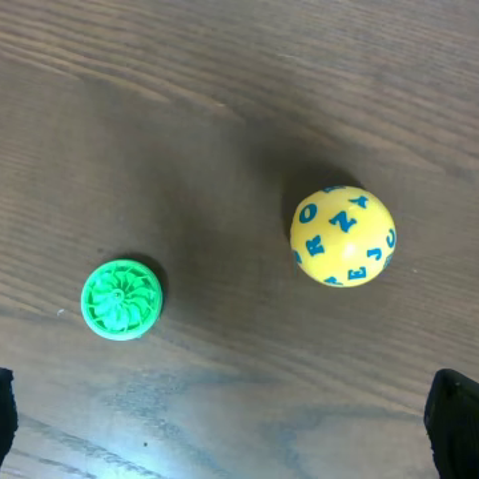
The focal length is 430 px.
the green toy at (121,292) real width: 5.1 centimeters
